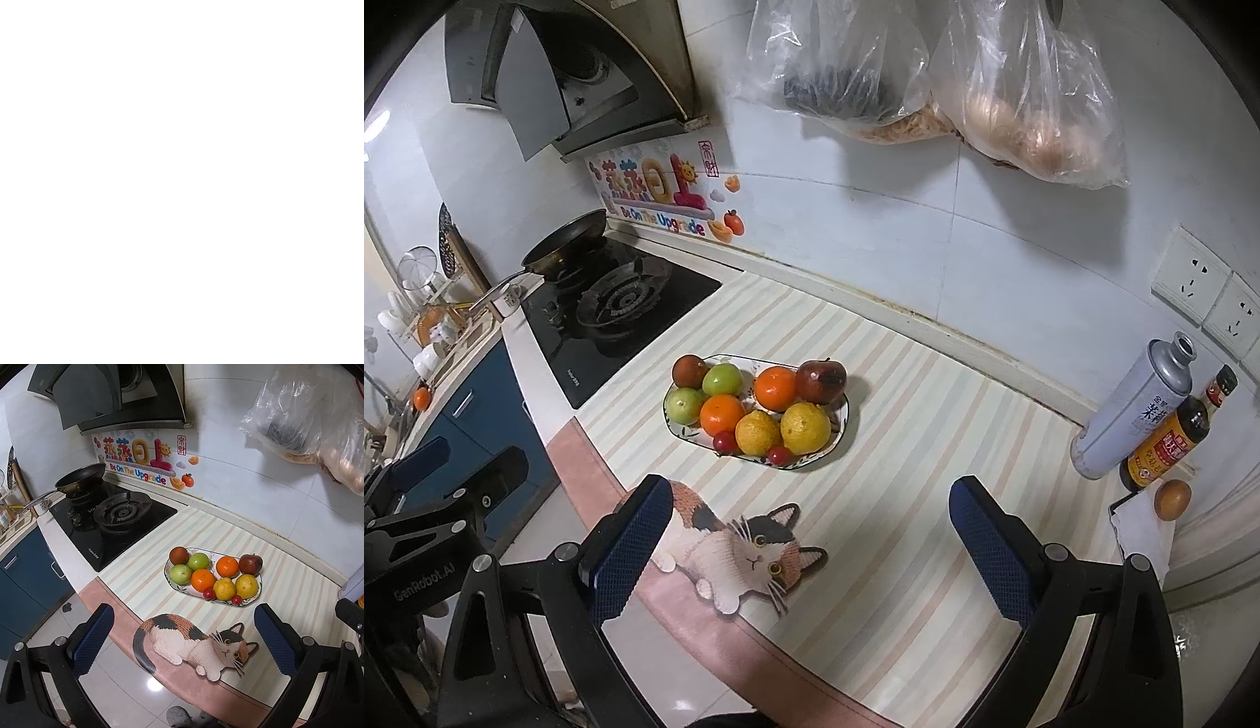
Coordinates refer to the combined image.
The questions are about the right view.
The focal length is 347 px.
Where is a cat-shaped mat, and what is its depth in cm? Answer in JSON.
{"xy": [731, 546], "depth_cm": 38.6}
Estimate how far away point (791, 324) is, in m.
0.615
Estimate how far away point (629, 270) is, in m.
0.739
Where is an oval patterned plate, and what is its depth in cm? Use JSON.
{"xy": [843, 413], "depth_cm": 45.9}
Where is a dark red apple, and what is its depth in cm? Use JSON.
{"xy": [821, 382], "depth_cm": 42.6}
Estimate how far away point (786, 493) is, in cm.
42.5
